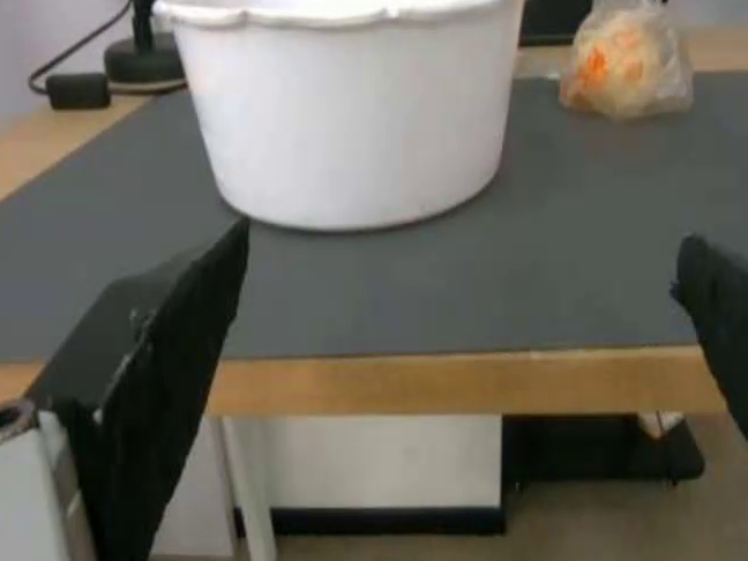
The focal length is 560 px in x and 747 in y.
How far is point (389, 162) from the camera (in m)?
0.294
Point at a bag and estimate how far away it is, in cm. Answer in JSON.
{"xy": [628, 70], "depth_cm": 43.7}
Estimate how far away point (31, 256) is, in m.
0.299
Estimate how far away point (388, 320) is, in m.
0.251
